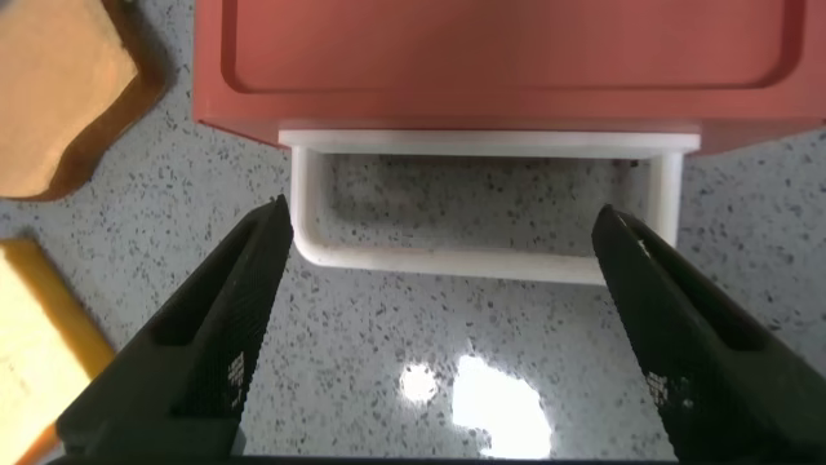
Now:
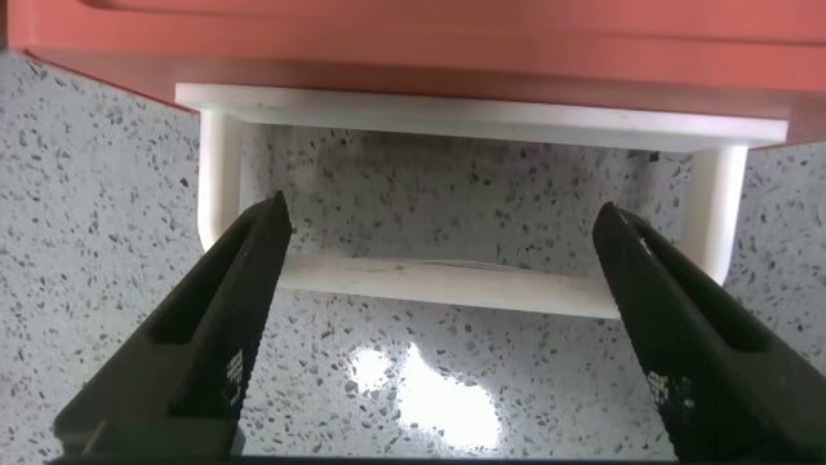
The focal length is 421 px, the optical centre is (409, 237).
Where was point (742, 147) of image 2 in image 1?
[678, 154]
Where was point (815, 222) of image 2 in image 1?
[775, 210]
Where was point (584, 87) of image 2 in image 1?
[543, 121]
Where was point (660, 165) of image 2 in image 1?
[638, 171]
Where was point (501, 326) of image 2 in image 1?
[516, 302]
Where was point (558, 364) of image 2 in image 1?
[564, 333]
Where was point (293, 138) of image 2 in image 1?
[351, 163]
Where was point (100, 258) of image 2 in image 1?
hidden
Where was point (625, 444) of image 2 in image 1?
[624, 399]
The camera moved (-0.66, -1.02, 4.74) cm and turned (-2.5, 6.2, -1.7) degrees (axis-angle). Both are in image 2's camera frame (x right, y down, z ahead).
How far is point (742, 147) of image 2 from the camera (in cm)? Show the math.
Match in image 1: (678, 154)
Lens distortion: small
With the camera's turn undone = (678, 154) rotated by (2.5, -6.2, 1.7) degrees = (622, 147)
Shift in x = 622 - 742 = -120 px
Pixels from centre = 622 - 409 = 213 px
Depth = (focal length · move right - pixels from centre · move ahead) / shift = (421 · (-0.66) - 213 · 4.74) / (-120) = (-277.86 - 1009.62) / (-120) = -1287.48 / (-120) = 10.7 cm
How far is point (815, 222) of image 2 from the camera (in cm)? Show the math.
Match in image 1: (775, 210)
Lens distortion: small
With the camera's turn undone = (775, 210) rotated by (2.5, -6.2, 1.7) degrees = (703, 204)
Shift in x = 703 - 815 = -112 px
Pixels from centre = 703 - 409 = 294 px
Depth = (focal length · move right - pixels from centre · move ahead) / shift = (421 · (-0.66) - 294 · 4.74) / (-112) = (-277.86 - 1393.56) / (-112) = -1671.42 / (-112) = 14.9 cm
